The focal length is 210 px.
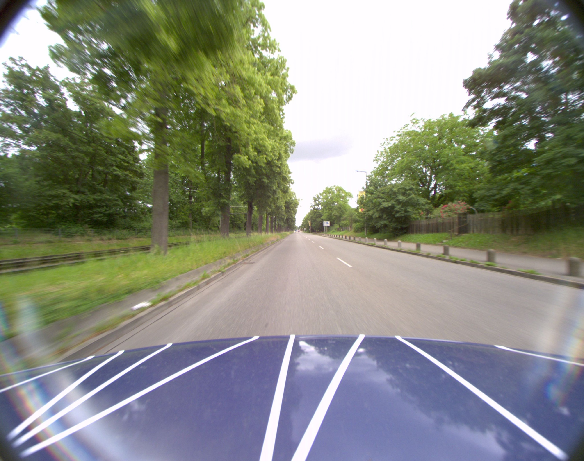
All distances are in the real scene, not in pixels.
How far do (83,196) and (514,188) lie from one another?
3018cm

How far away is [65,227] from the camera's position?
57.3ft

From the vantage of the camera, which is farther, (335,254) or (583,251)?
(335,254)

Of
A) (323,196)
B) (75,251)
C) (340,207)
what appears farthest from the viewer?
(323,196)

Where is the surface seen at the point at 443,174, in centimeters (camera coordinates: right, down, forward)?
(1714, -666, 2338)

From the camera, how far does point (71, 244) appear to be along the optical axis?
649 inches

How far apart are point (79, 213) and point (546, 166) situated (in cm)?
3122

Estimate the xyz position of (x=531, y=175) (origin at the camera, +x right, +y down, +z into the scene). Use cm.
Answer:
(1371, -333, 1181)

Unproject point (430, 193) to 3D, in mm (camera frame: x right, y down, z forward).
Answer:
(20751, -5865, 30979)

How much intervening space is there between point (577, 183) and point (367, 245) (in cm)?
1325

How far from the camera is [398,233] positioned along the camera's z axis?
2413 centimetres

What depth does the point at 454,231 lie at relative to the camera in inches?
677

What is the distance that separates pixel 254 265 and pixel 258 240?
9.22 metres

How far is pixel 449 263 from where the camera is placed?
384 inches

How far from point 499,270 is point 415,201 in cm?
1682

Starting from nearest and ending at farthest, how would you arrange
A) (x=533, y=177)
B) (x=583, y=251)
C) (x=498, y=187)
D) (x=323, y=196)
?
1. (x=583, y=251)
2. (x=533, y=177)
3. (x=498, y=187)
4. (x=323, y=196)

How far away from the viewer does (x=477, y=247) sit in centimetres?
1295

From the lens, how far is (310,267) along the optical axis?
30.0ft

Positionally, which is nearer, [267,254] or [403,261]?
[403,261]

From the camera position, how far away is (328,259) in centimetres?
1146

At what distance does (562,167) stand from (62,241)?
30110 mm

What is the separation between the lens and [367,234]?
3371 cm

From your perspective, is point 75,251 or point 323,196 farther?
point 323,196
